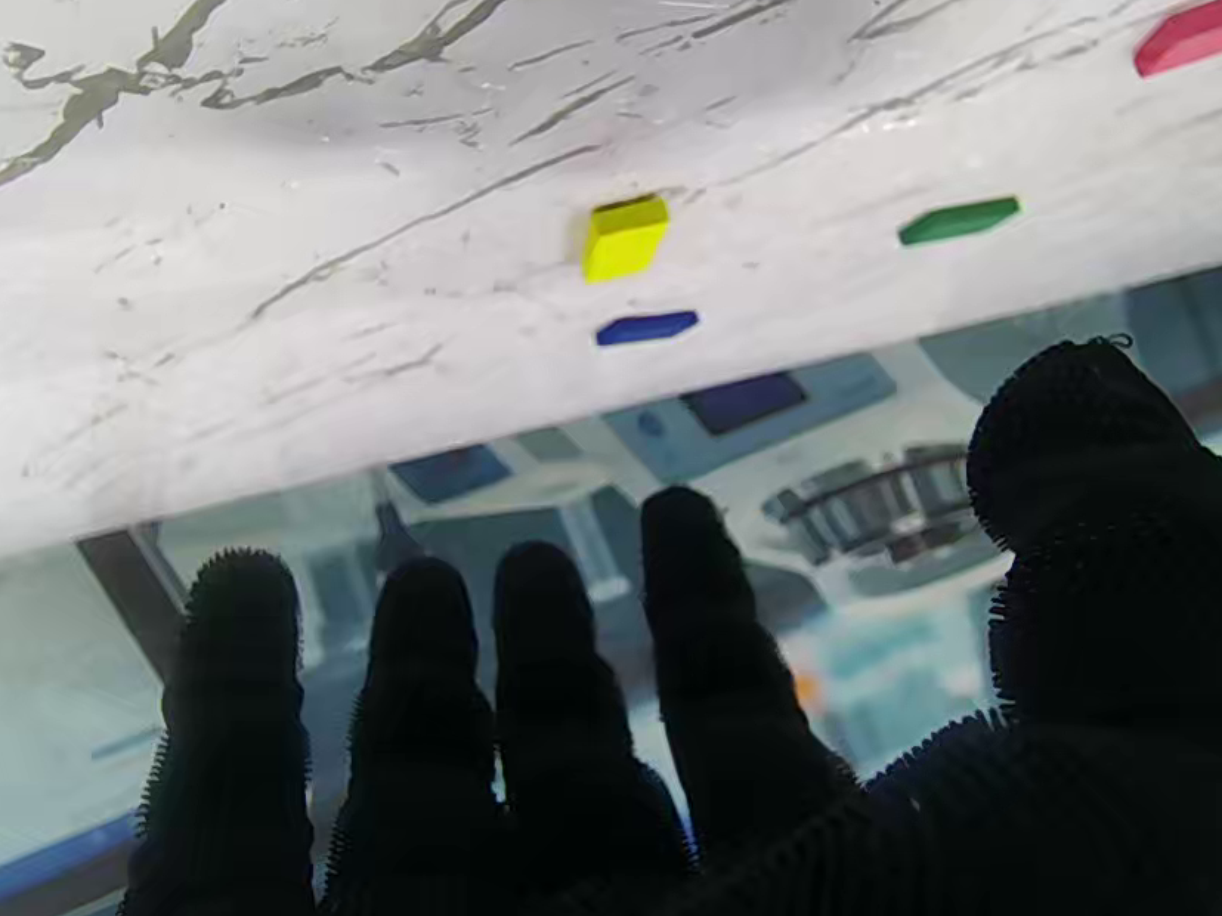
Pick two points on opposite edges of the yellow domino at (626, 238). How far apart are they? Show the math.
True span ~ 2.2 cm
Edge pixels: (582, 249), (667, 228)
Span in pixels = sqrt((667 - 582)**2 + (249 - 228)**2) = 88 px
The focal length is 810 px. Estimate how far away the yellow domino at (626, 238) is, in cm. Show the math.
Distance = focal length * true span / span in pixels = 810 * 2.2 / 88 = 20.3 cm
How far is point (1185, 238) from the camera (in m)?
0.44
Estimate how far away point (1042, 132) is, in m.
0.23
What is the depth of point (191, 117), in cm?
11.8
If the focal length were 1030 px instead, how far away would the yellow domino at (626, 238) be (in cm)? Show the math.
Distance = focal length * true span / span in pixels = 1030 * 2.2 / 88 = 25.8 cm
